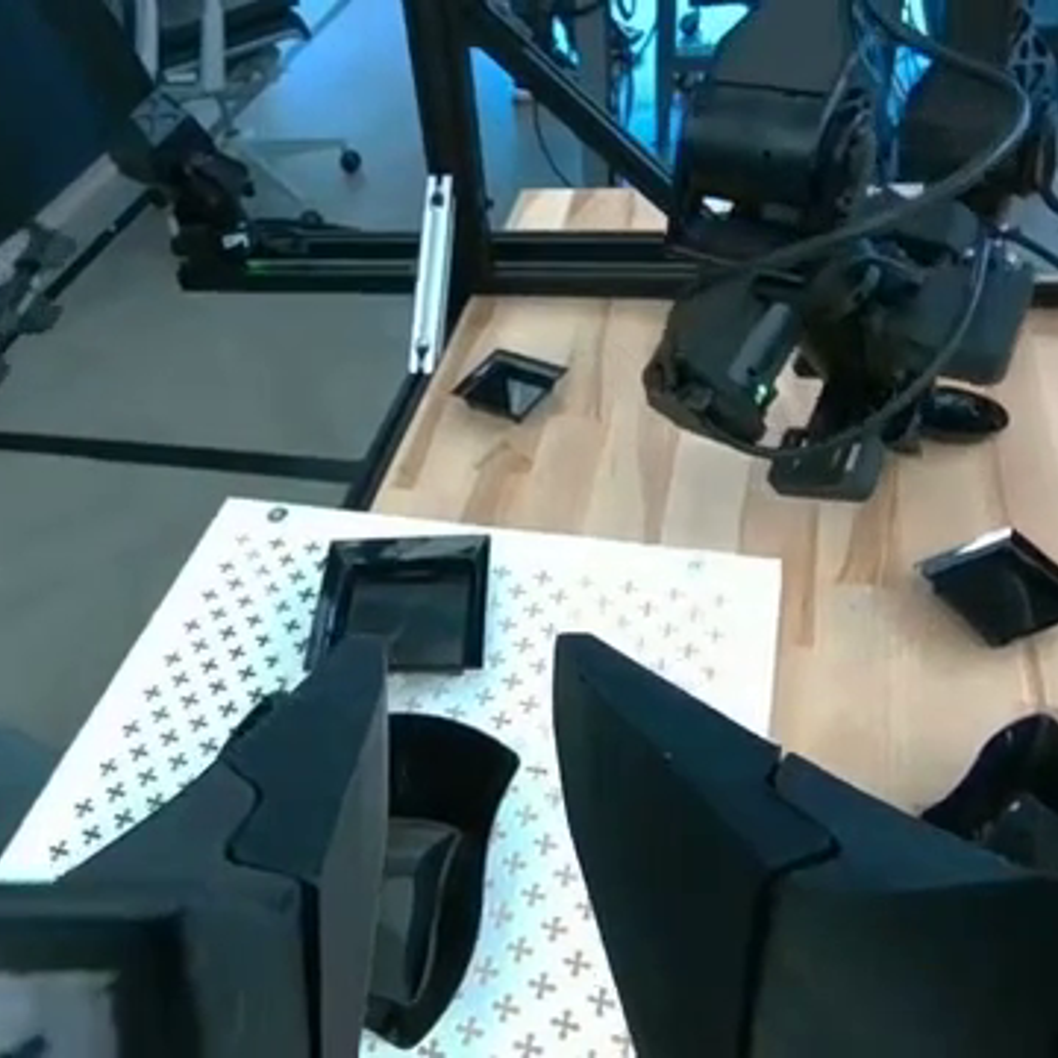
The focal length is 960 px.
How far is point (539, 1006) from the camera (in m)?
0.251
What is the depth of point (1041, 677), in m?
0.462
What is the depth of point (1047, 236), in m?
0.649
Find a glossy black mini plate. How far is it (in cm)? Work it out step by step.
Location: (401, 583)
Opposite edges: (318, 603), (486, 603)
Size in the image = 486 − 318 = 168 px
Actual size ≈ 6.1 cm
Distance from the camera = focal length × actual size ÷ size in the image = 960 × 6.1 ÷ 168 = 34.9 cm
